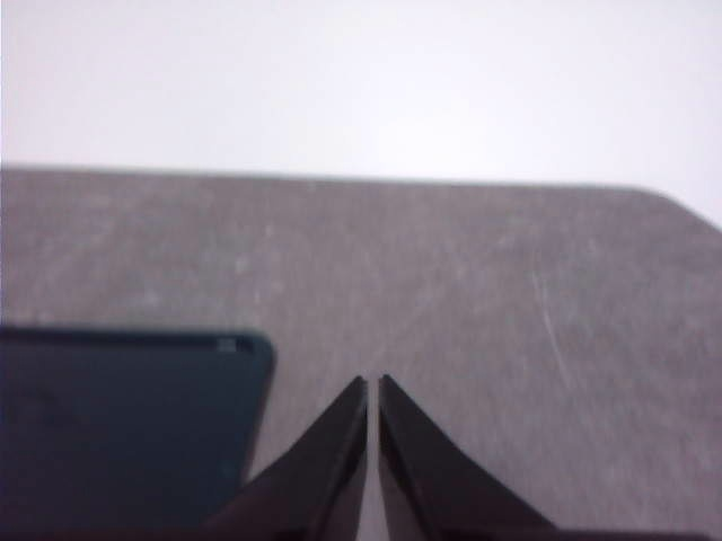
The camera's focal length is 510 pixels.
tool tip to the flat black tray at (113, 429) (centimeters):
23.2
